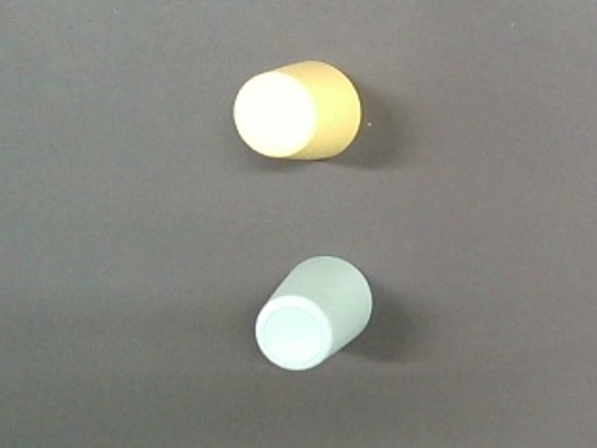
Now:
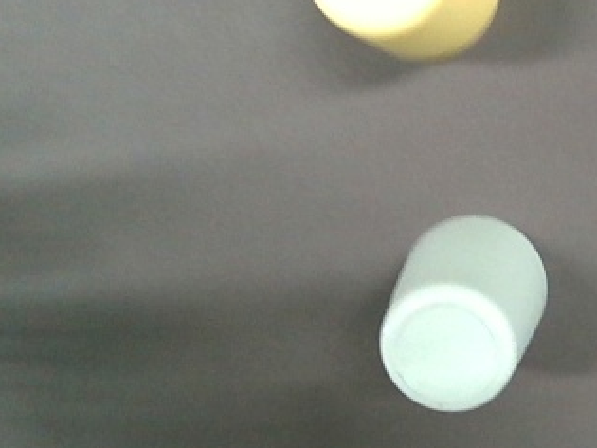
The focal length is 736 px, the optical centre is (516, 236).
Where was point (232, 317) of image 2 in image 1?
[170, 302]
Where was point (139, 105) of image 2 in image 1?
[128, 162]
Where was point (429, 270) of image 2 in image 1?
[291, 286]
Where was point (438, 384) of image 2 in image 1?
[285, 353]
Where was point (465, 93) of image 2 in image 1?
[332, 181]
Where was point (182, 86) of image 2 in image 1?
[157, 154]
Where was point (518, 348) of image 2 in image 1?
[337, 338]
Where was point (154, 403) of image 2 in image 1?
[110, 352]
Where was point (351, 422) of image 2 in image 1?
[240, 378]
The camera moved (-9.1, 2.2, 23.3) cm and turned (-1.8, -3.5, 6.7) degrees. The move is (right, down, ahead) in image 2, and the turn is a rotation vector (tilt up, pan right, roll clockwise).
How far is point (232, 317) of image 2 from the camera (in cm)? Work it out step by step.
Same point in image 1: (170, 302)
Lens distortion: small
Without the rotation = (170, 302) rotated by (1.8, 3.5, -6.7) degrees = (233, 314)
Shift in y = 314 - 317 = -3 px, too small to triangulate
Estimated depth ≈ 39.3 cm
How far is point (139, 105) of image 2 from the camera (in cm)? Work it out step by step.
Same point in image 1: (128, 162)
Lens distortion: small
Without the rotation = (128, 162) rotated by (1.8, 3.5, -6.7) degrees = (176, 183)
Shift in y = 183 - 105 = 78 px
Pixels from centre = 183 - 236 = -53 px
Depth = (focal length * move down - pixels from centre * move ahead) / shift = (736 * 2.2 - (-53) * 23.3) / 78 = (1619.2 - (-1234.9)) / 78 = 2854.1 / 78 = 36.6 cm
